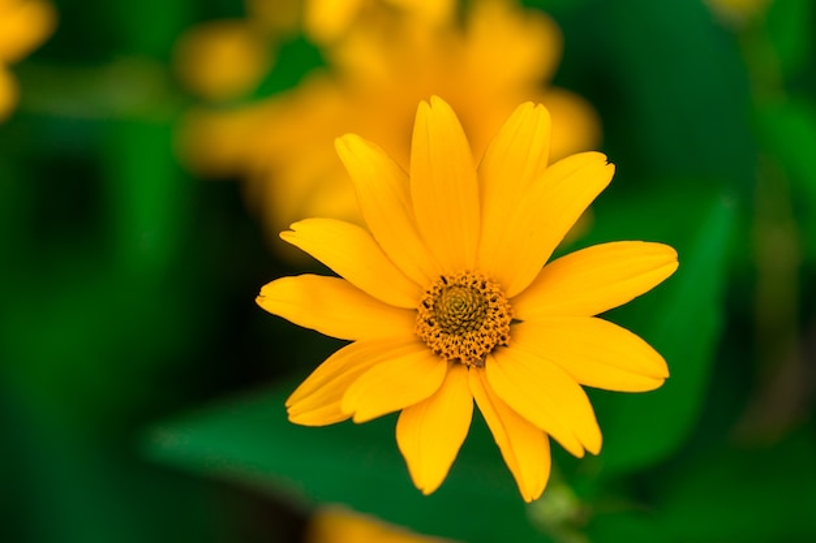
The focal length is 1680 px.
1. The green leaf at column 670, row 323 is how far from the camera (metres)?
0.301 m
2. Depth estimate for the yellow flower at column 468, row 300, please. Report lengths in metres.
0.266 m
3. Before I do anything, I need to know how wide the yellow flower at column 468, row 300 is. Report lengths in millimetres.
60 mm
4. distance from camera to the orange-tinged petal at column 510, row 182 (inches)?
10.1 in
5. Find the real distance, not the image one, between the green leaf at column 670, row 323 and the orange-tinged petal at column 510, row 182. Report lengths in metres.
0.059 m
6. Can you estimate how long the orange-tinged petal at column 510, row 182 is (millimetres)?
27 mm
